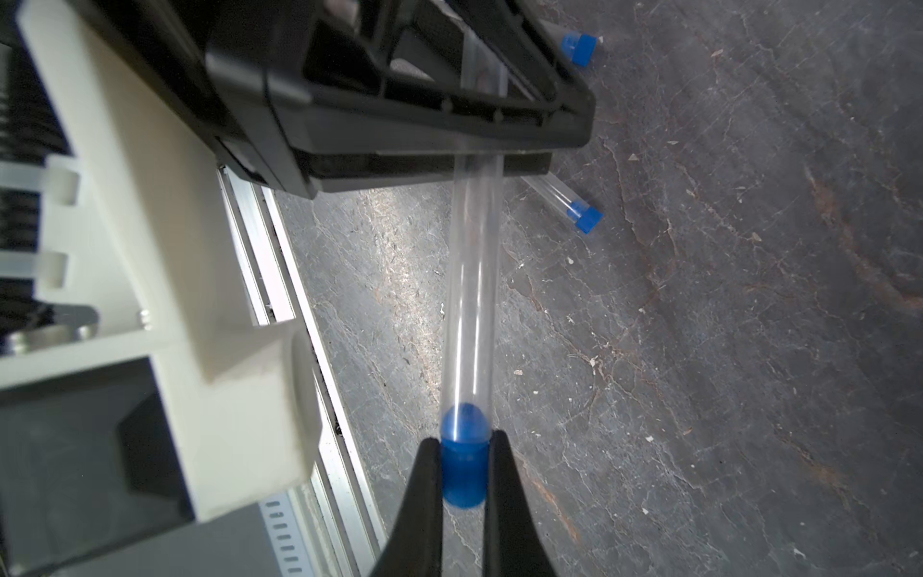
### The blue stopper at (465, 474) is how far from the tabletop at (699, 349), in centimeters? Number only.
21.5

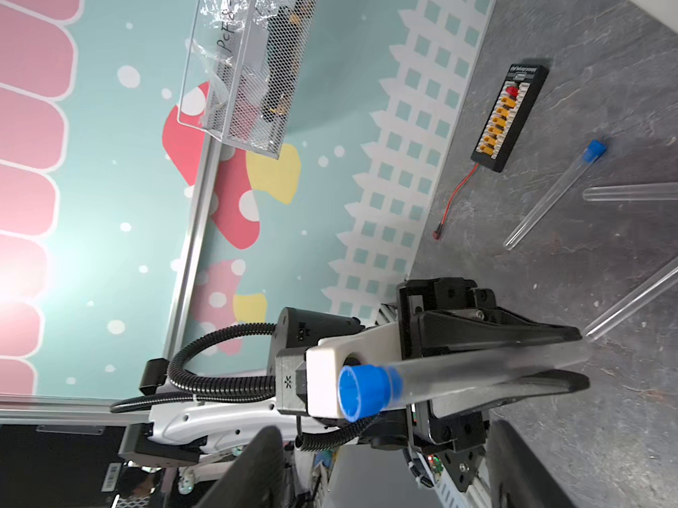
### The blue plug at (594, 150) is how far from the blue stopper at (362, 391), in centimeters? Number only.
38.9

